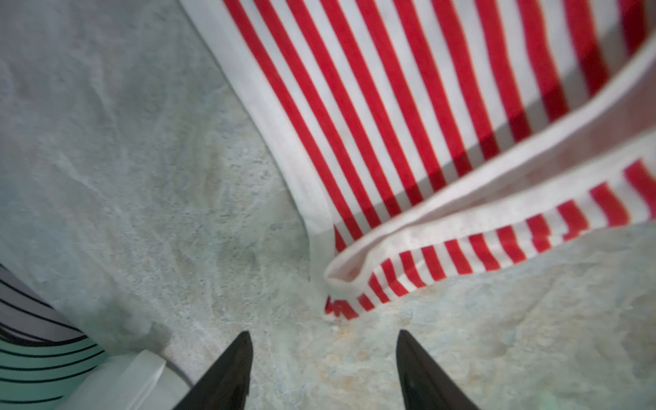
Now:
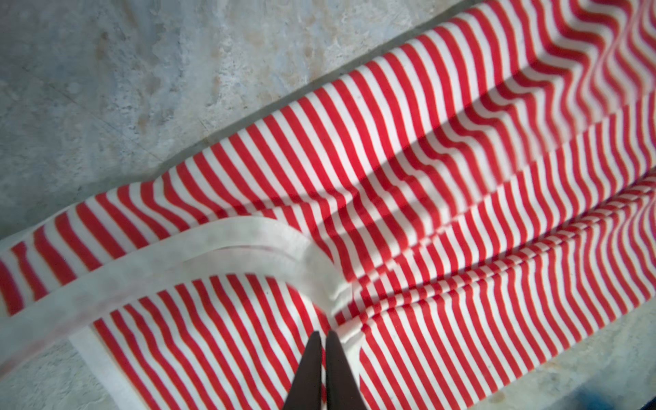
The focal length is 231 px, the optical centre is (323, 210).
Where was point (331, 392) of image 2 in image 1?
on the gripper
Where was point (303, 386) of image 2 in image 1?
on the gripper
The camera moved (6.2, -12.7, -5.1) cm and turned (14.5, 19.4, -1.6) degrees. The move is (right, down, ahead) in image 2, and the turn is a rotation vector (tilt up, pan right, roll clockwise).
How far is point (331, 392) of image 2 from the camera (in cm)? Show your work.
In image 1: it moves with the camera, so can't triangulate
Depth: about 6.6 cm
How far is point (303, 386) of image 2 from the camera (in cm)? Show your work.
In image 1: it moves with the camera, so can't triangulate
Depth: about 6.5 cm
